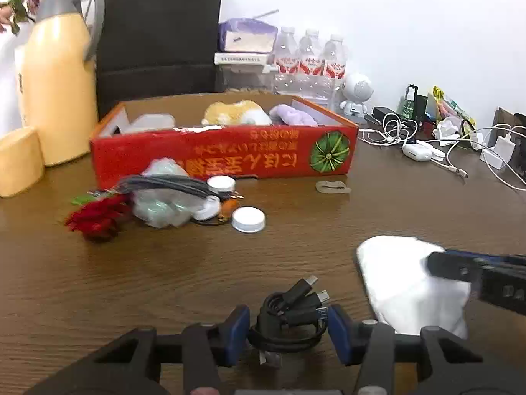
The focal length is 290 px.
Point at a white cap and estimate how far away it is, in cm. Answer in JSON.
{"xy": [248, 220], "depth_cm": 25.4}
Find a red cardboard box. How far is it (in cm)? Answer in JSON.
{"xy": [234, 151], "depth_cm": 30.4}
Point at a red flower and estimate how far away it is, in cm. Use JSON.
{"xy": [96, 218], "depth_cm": 19.9}
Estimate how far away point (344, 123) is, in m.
0.37
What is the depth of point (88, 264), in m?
0.20
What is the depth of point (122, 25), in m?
0.36
